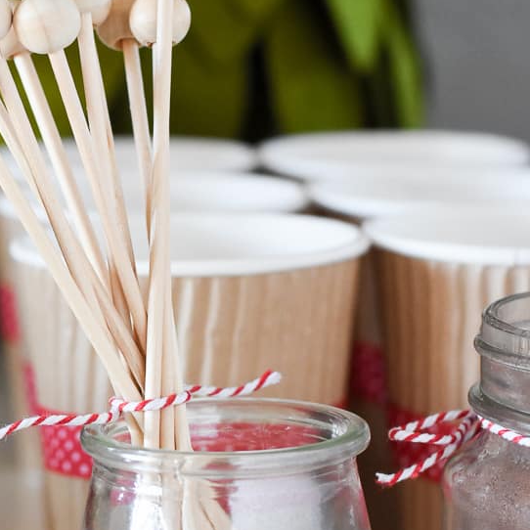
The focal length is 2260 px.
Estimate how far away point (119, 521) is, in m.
0.50
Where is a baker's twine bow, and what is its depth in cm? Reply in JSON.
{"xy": [126, 408], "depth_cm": 49.8}
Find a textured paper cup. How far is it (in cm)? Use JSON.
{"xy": [216, 327], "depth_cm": 57.7}
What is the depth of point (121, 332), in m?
0.50
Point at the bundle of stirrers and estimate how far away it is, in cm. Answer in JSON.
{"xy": [124, 298], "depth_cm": 51.0}
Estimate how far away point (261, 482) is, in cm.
49.5
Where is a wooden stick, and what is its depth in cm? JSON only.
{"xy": [158, 229], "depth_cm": 50.2}
